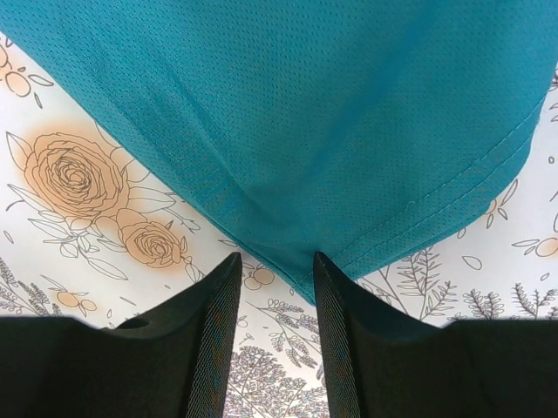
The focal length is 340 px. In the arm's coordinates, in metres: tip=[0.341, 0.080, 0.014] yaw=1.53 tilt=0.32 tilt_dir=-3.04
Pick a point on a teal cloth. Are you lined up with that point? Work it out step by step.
Teal cloth: at (350, 130)
Spot straight below the gripper: (276, 256)
Gap right in the picture ≈ 0.026 m
Gap up in the picture ≈ 0.056 m
Picture right, in the arm's axes = (cos(yaw), sin(yaw)) = (cos(1.53), sin(1.53)) = (0.041, 0.999)
Picture up, in the arm's axes = (-sin(yaw), cos(yaw)) = (-0.999, 0.041)
Move = gap right × picture right + gap up × picture up = 0.026 × (0.041, 0.999) + 0.056 × (-0.999, 0.041) = (-0.055, 0.028) m
Target = tip + move = (0.341, 0.080) + (-0.055, 0.028) = (0.286, 0.108) m
Length of the move = √((-0.055)² + 0.028²) = 0.062 m
Lined up (within 0.02 m)? 0.062 ≥ 0.02, so no
